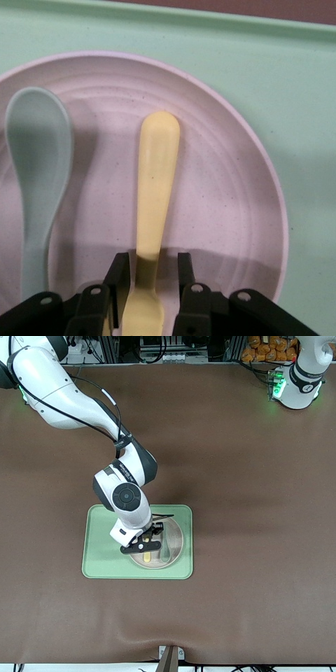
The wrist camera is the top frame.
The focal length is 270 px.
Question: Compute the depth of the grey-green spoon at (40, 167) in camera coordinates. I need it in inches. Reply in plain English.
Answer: From where the picture was taken, the grey-green spoon at (40, 167) is about 6.2 inches away.

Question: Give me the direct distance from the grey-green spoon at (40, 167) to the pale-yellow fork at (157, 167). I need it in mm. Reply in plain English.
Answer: distance from the grey-green spoon at (40, 167) to the pale-yellow fork at (157, 167) is roughly 68 millimetres

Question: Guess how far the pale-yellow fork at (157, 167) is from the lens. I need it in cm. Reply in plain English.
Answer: Relative to the camera, the pale-yellow fork at (157, 167) sits at a depth of 15.2 centimetres.

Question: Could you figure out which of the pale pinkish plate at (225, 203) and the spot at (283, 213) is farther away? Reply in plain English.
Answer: Of the pale pinkish plate at (225, 203) and the spot at (283, 213), the one farther from the camera is the pale pinkish plate at (225, 203).

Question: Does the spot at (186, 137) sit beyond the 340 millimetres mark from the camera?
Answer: no

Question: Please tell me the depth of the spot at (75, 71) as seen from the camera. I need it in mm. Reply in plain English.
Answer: Along the camera's viewing axis, the spot at (75, 71) is 147 millimetres out.

